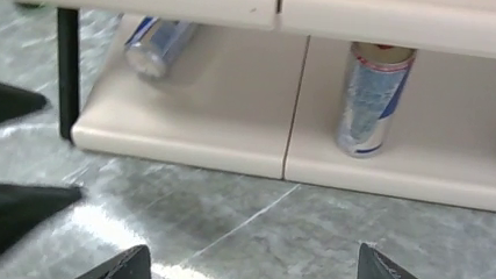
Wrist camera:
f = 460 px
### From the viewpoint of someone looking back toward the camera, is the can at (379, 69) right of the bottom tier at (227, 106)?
No.

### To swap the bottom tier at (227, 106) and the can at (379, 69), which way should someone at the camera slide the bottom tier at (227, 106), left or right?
Right.

